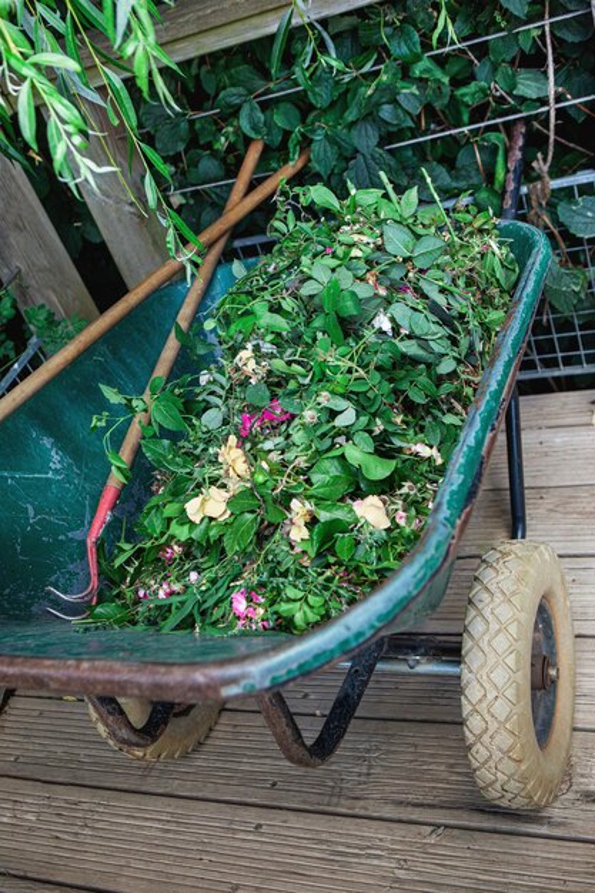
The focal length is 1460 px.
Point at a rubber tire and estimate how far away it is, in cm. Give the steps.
Location: (510, 675)
Endpoints: (515, 541), (515, 806)
Span in the image = 806 − 541 = 265 px
Actual span ≈ 35.7 cm
Distance = focal length × actual span ÷ span in the image = 1460 × 35.7 ÷ 265 = 196.7 cm
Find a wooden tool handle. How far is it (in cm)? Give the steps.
Location: (187, 311)
Endpoints: (113, 485), (258, 140)
Span in the image = √((258 − 113)² + (485 − 140)²) = 374 px
Actual span ≈ 62.6 cm
Distance = focal length × actual span ÷ span in the image = 1460 × 62.6 ÷ 374 = 244.4 cm
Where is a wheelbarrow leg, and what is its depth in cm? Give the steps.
Location: (515, 468)
Endpoints: (514, 387), (520, 538)
Span in the image = √((520 − 514)² + (538 − 387)²) = 151 px
Actual span ≈ 25.6 cm
Distance = focal length × actual span ÷ span in the image = 1460 × 25.6 ÷ 151 = 247.5 cm
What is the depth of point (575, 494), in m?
2.59
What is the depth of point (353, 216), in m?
2.29
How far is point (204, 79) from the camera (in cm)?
274.2
